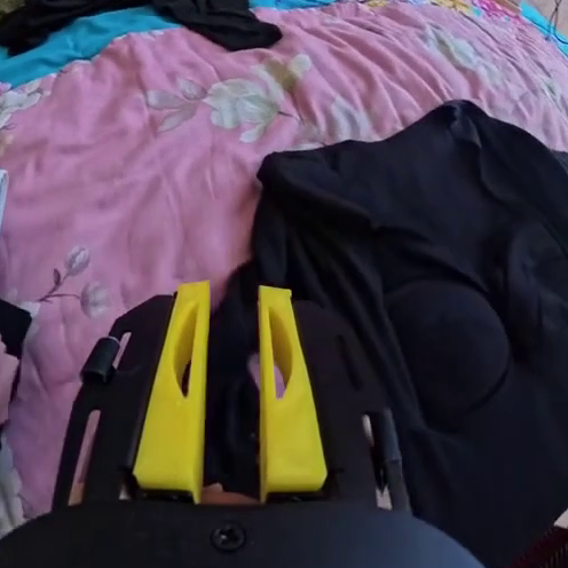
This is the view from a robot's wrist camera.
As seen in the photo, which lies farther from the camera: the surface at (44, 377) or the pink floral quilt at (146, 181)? the pink floral quilt at (146, 181)
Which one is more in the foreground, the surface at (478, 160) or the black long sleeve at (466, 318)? the black long sleeve at (466, 318)
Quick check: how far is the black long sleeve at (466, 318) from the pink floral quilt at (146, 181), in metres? 0.359 m
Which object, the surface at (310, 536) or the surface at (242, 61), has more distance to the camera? the surface at (242, 61)
